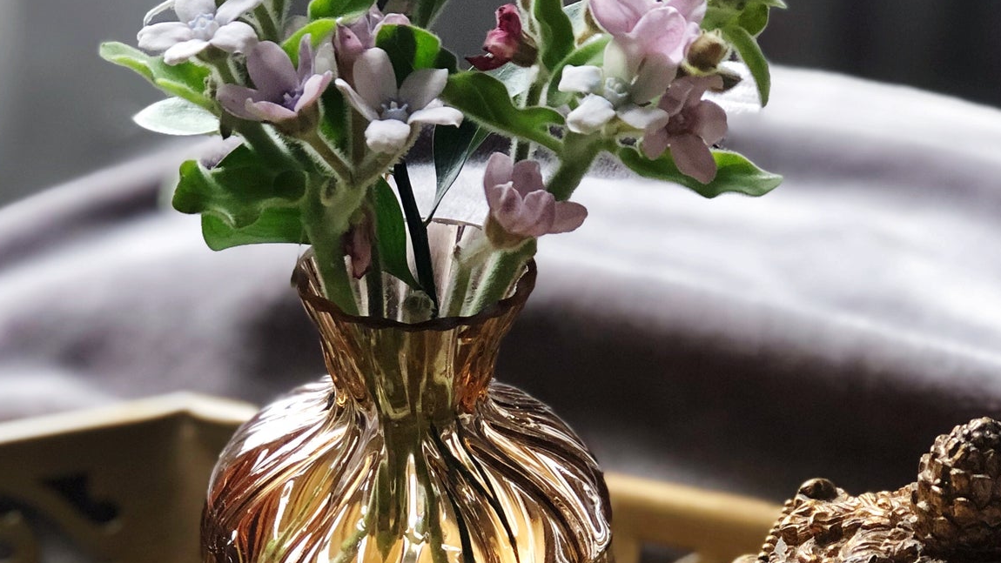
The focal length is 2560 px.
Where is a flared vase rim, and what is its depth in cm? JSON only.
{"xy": [404, 324], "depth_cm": 57.6}
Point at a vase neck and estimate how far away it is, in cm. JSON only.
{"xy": [410, 353], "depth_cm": 58.7}
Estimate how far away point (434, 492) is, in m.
0.60
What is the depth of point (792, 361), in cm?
87.2
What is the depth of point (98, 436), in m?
0.80
